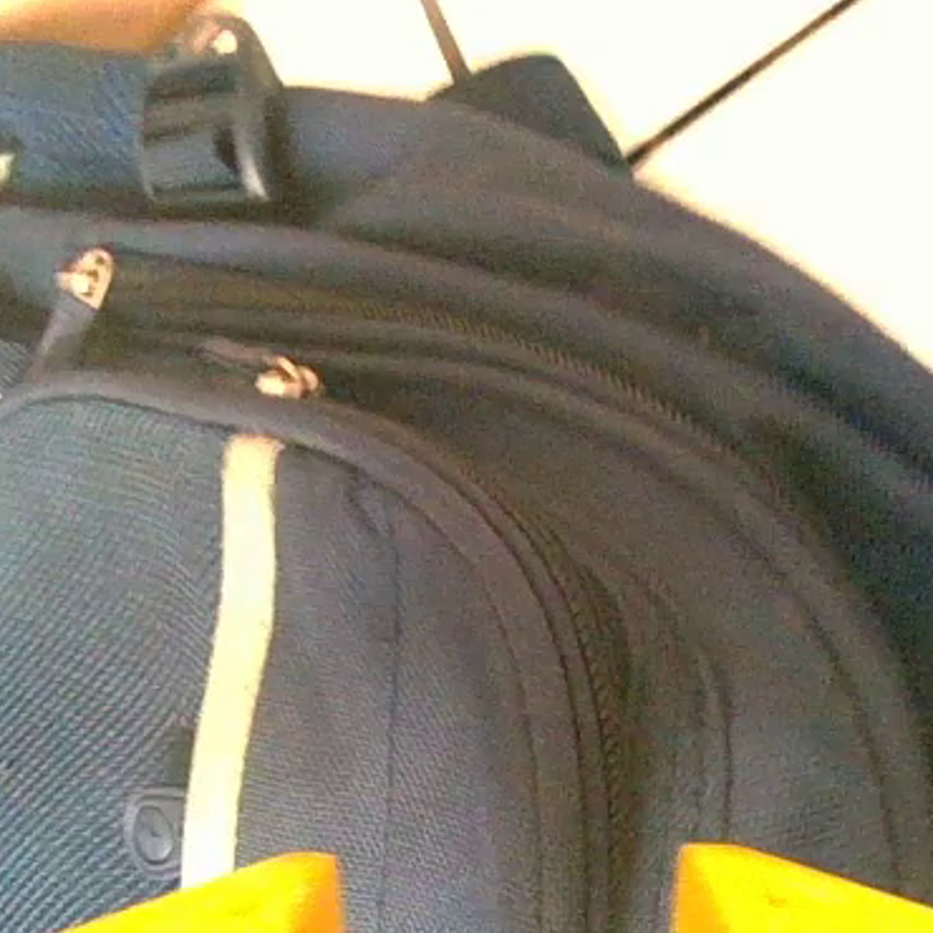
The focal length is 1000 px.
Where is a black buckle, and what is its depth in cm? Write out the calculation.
Location: (210, 160)
Endpoints: (144, 113), (278, 113)
Size in pixels = 278 - 144 = 134 px
Physical size ≈ 2.7 cm
Depth = focal length · physical size / size in pixels = 1000 · 2.7 / 134 = 20.1 cm
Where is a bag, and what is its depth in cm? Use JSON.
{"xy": [220, 467], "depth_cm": 15.2}
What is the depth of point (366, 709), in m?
0.137
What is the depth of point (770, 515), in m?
0.143
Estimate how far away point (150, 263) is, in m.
0.189
